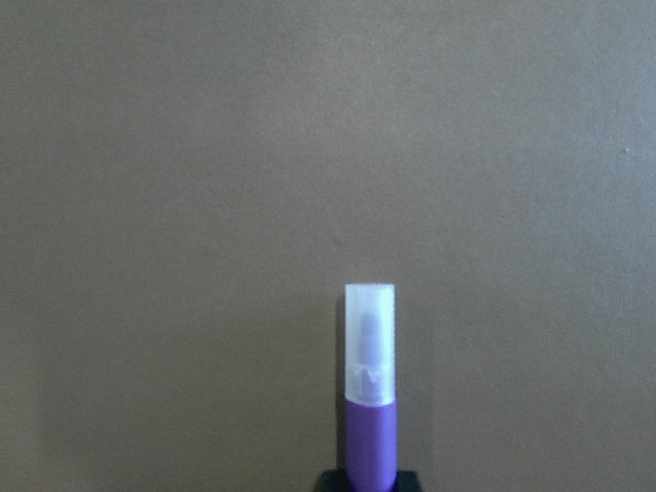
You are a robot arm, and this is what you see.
How far into the scene is pixel <592, 22>, counting from the camera in centimetres? Number only.
=> 17.0
Determine the distance from pixel <242, 317> to pixel <425, 280>. (in centimetres) Number only.
=> 6.2
What's the camera's distance to pixel <167, 364> in centimetres? Number only.
=> 15.0
How far is pixel <242, 317> from me, looking through this camera in centimetres? Number only.
=> 15.3
Using depth, how far is pixel <317, 85> from pixel <167, 364> in centimetres? Number only.
=> 10.3
How far apart are pixel <592, 22> and pixel <125, 245> in real space, point to point in centimetres? Number only.
=> 18.0
Distance of pixel <50, 195> from the lens in centimetres? Number only.
=> 14.9
Quick sanity check: pixel <425, 280> more than 28 cm out from the camera? Yes or no?
=> no
